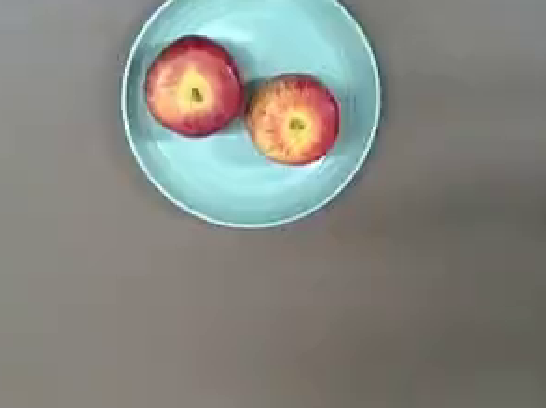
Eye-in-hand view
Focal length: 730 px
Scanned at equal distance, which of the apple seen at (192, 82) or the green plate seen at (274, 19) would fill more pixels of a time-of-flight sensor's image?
the green plate
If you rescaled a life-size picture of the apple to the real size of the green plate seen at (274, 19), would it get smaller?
no
